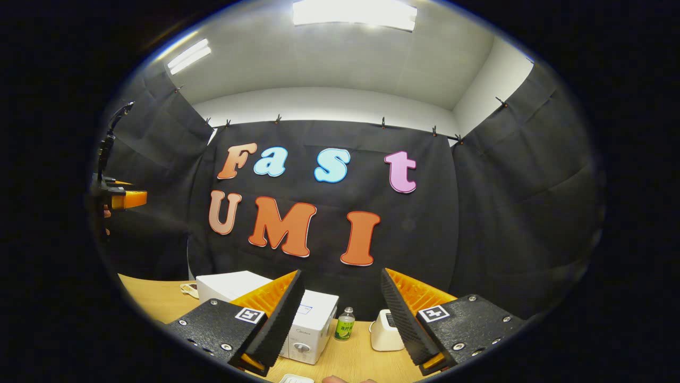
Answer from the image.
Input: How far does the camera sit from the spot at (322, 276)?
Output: about 701 mm
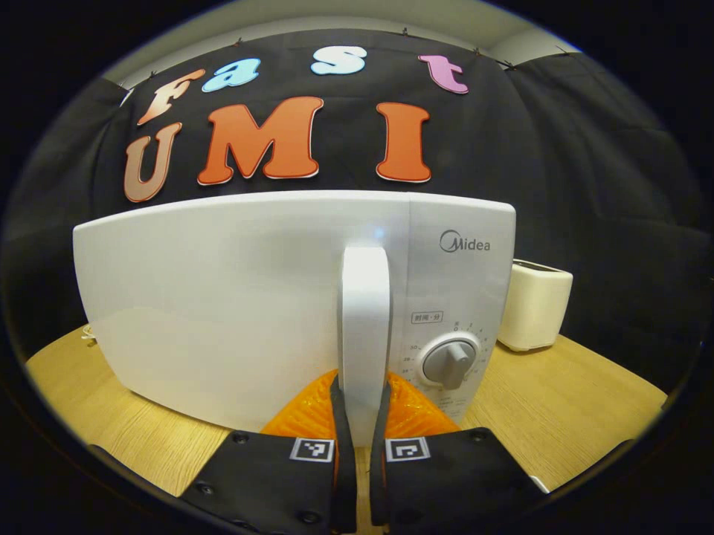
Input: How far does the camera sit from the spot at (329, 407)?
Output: about 97 mm
